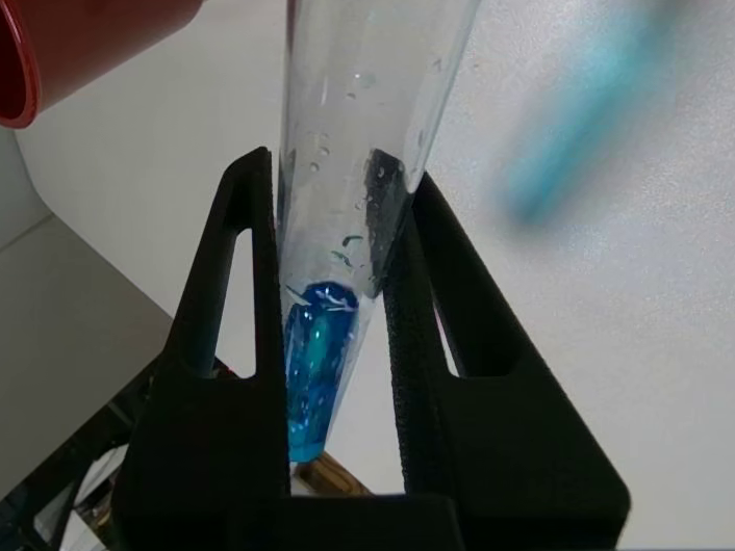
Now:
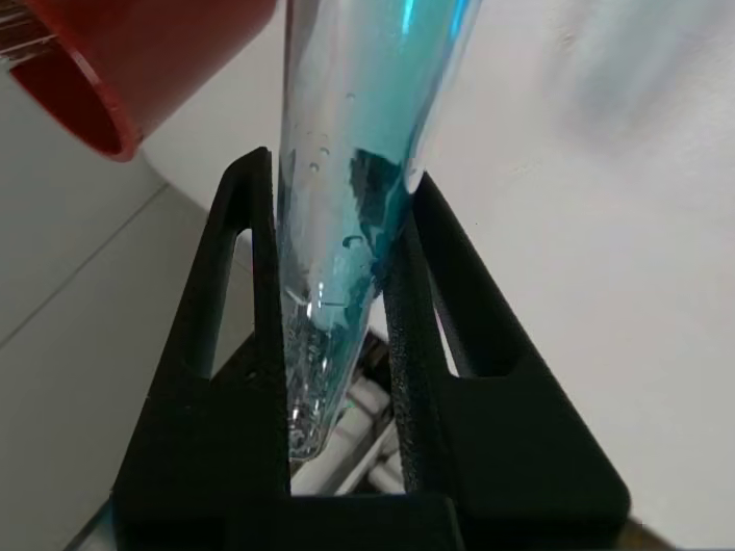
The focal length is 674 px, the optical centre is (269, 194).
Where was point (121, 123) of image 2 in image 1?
[32, 83]
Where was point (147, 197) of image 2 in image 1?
[29, 224]
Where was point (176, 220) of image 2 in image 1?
[57, 254]
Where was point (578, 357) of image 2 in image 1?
hidden
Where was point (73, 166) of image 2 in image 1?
out of view
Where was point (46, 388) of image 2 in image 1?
out of view
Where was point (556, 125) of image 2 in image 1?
[453, 154]
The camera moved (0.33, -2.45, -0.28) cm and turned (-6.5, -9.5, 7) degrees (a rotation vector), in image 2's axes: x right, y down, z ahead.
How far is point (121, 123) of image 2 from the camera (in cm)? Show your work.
In image 1: (32, 83)
Lens distortion: small
Without the rotation = (32, 83) rotated by (6.5, 9.5, -7) degrees = (132, 32)
Disparity in y = 32 - 123 = -91 px
Pixels from centre = 32 - 194 = -162 px
Depth = (focal length · move down - pixels from centre · move ahead) / disparity = (674 · (-2.45) - (-162) · (-0.28)) / (-91) = (-1651.3 - 45.36) / (-91) = -1696.66 / (-91) = 18.6 cm
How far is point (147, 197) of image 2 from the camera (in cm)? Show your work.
In image 1: (29, 224)
Lens distortion: small
Without the rotation = (29, 224) rotated by (6.5, 9.5, -7) degrees = (149, 169)
Disparity in y = 169 - 197 = -28 px
Pixels from centre = 169 - 194 = -25 px
Depth = (focal length · move down - pixels from centre · move ahead) / disparity = (674 · (-2.45) - (-25) · (-0.28)) / (-28) = (-1651.3 - 7) / (-28) = -1658.3 / (-28) = 59.2 cm
